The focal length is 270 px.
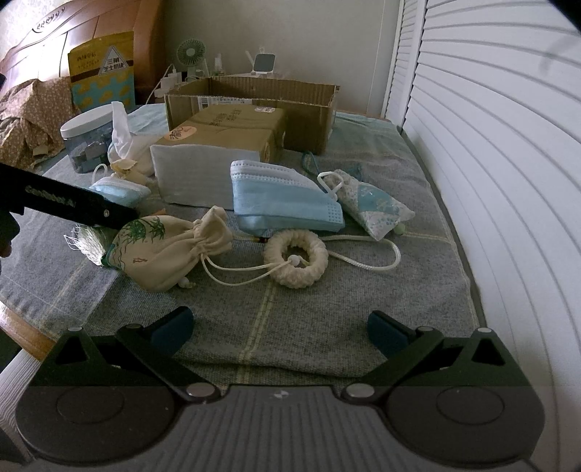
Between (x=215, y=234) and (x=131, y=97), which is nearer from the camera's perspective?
(x=215, y=234)

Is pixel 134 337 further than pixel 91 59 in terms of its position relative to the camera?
No

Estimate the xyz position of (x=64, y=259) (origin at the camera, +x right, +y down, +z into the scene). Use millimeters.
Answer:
(-186, 8, 178)

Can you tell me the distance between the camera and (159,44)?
0.72m

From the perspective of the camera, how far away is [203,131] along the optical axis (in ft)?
0.68

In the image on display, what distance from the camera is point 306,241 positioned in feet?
0.60

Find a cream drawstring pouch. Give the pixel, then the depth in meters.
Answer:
(160, 243), 0.158 meters

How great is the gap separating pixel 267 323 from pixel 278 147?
18.9cm

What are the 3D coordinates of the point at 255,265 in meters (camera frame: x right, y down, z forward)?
(-0.017, 0.010, 0.184)

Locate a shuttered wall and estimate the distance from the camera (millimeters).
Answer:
(508, 182), 151 millimeters

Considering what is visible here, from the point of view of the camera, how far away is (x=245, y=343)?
0.464ft

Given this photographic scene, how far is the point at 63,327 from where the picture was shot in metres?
0.13

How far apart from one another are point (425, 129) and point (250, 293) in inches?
14.71

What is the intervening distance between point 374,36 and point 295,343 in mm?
1048

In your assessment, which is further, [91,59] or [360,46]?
[360,46]

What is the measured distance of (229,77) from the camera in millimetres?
385

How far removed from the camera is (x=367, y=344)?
14.2 centimetres

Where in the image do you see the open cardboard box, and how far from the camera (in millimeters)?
(308, 124), 287 millimeters

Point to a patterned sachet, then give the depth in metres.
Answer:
(374,205), 0.197 metres

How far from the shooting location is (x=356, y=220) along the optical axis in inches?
8.00

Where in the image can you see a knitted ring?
[296,258]

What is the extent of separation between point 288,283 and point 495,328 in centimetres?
15.8
